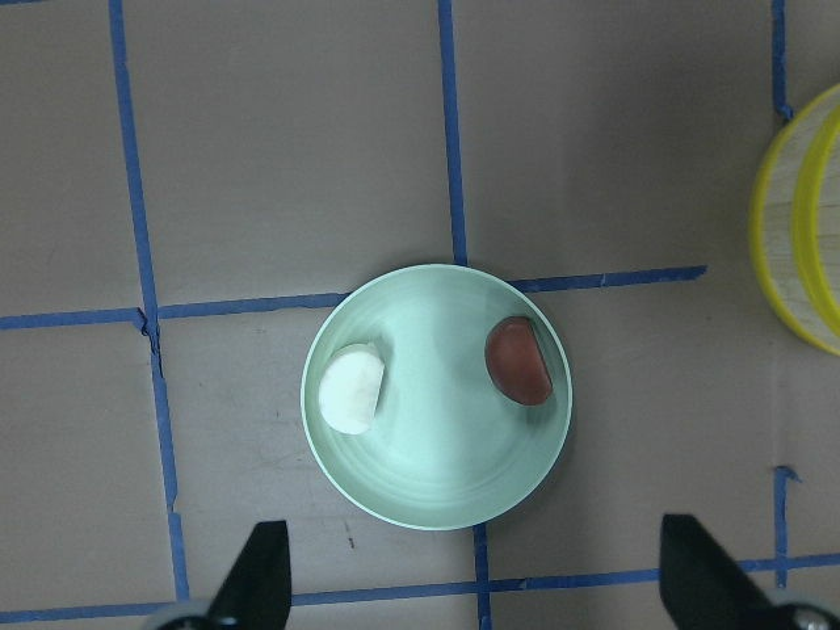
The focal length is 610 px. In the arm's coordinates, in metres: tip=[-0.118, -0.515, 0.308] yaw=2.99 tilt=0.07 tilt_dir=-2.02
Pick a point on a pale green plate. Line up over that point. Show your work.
Pale green plate: at (453, 453)
Going straight down, the gripper lands at: (435, 372)
Offset right in the picture ≈ 0.013 m
Offset up in the picture ≈ -0.065 m
Picture right, in the arm's axes = (cos(yaw), sin(yaw)) = (cos(2.99), sin(2.99)) = (-0.989, 0.151)
Picture up, in the arm's axes = (-sin(yaw), cos(yaw)) = (-0.151, -0.989)
Move = offset right × picture right + offset up × picture up = 0.013 × (-0.989, 0.151) + (-0.065) × (-0.151, -0.989) = (-0.003, 0.066) m
Target = tip + move = (-0.118, -0.515) + (-0.003, 0.066) = (-0.121, -0.449) m
Distance to move = √((-0.003)² + 0.066²) = 0.066 m
Lined up to begin with (within 0.02 m)? 0.066 ≥ 0.02, so no
